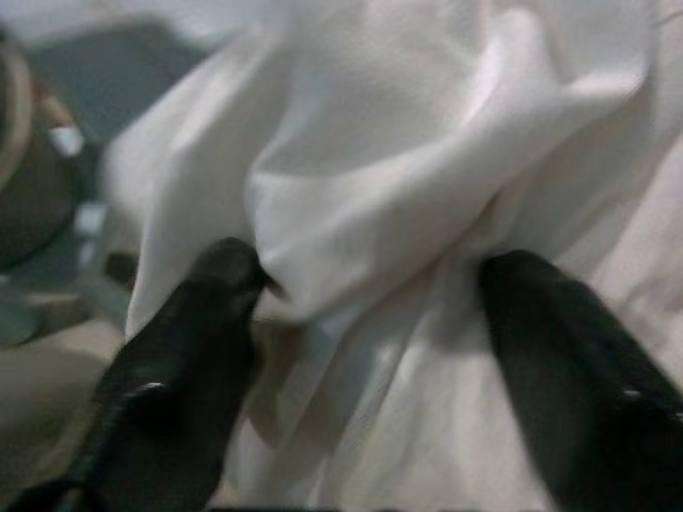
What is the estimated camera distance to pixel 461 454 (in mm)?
87

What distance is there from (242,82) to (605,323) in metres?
0.075

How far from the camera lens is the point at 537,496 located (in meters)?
0.079

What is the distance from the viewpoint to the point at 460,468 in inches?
3.39

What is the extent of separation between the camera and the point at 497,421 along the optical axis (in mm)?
87

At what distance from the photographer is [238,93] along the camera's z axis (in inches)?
3.19

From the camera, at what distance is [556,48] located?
0.269 ft

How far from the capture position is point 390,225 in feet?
0.261

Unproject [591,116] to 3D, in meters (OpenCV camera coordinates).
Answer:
(0.047, -0.025, 0.081)

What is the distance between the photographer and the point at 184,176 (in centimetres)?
8.4

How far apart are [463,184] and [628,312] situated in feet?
0.152

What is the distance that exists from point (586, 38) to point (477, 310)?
58 mm

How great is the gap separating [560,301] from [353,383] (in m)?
0.044

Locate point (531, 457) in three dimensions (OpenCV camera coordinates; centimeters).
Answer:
(3.6, 3.8, 8.1)

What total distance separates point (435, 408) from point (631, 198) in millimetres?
62

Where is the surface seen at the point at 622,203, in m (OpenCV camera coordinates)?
(0.061, -0.011, 0.094)

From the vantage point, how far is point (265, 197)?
0.269 feet

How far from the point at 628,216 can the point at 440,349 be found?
5.0 cm
